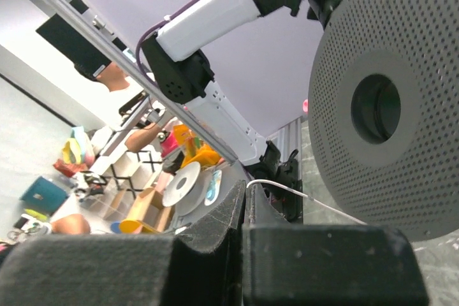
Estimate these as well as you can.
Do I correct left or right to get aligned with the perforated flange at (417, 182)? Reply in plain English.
Measured against the claw, the perforated flange at (417, 182) lies right.
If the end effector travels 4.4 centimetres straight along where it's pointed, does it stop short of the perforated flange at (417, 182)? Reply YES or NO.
NO
